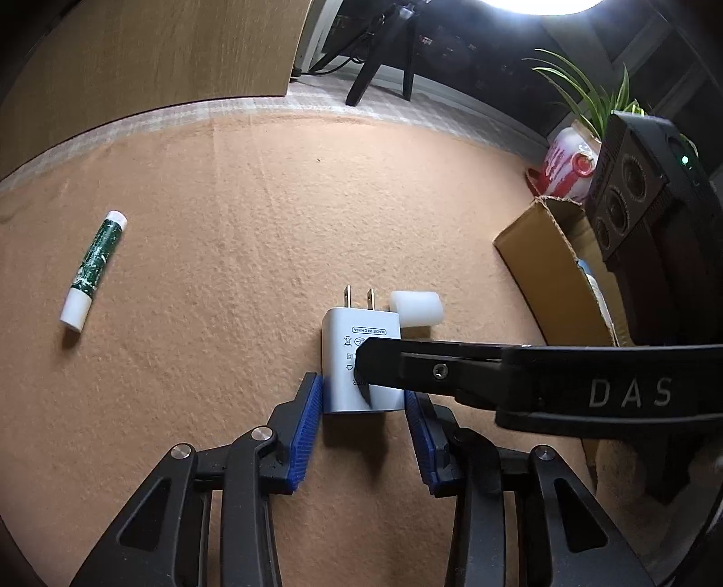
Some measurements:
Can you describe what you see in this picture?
A gripper with blue-padded jaws is holding a white plug adapter above a tan surface, with a green and white tube to the left, and a cardboard box and a potted plant to the right.

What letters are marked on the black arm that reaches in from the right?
The black arm is marked with the letters "DAS".

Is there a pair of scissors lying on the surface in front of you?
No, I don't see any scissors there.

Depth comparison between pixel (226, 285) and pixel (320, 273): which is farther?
pixel (320, 273)

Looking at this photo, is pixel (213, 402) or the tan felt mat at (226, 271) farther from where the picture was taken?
the tan felt mat at (226, 271)

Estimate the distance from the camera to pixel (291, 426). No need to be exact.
~81 millimetres

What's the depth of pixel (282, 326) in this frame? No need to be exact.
~136 millimetres

